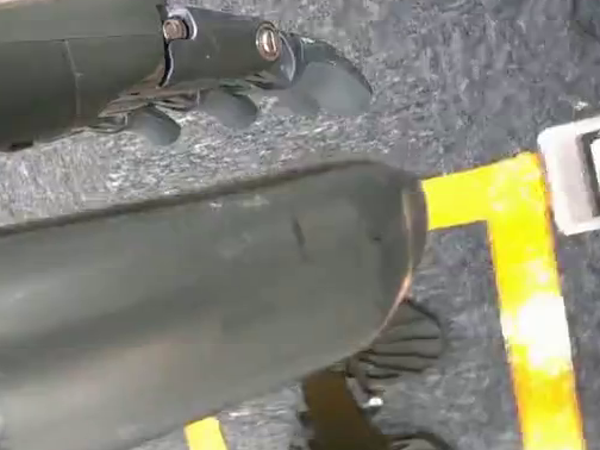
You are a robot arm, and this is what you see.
Q1. Check whether the camera can see a yellow floor tape.
A1. Yes.

